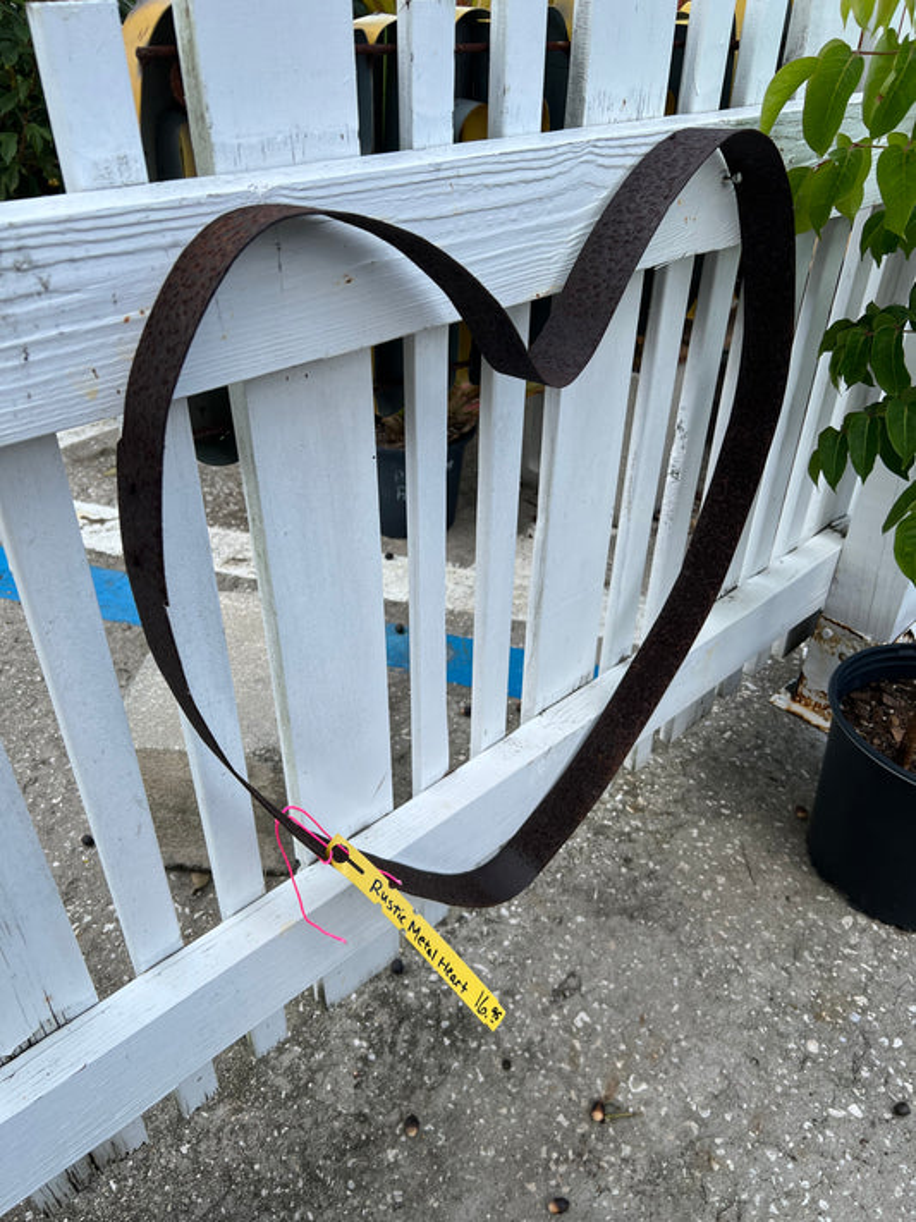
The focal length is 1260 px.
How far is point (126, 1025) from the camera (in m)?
0.925
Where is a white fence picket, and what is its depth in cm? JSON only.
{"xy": [210, 695], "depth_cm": 90.3}
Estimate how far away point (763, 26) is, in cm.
101.4
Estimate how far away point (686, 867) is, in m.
1.271
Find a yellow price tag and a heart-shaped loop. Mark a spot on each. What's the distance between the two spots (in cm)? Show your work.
Yellow price tag: pixel (416, 930), depth ≈ 94.3 cm
Heart-shaped loop: pixel (525, 363), depth ≈ 86.7 cm
Difference in the image plane ≈ 41.6 cm
Depth difference = 94.3 − 86.7 = 7.6 cm
Total distance = √(difference in the image plane² + depth difference²) = √(41.6² + 7.6²) = 42.3 cm
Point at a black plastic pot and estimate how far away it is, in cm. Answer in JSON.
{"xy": [399, 485], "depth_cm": 172.2}
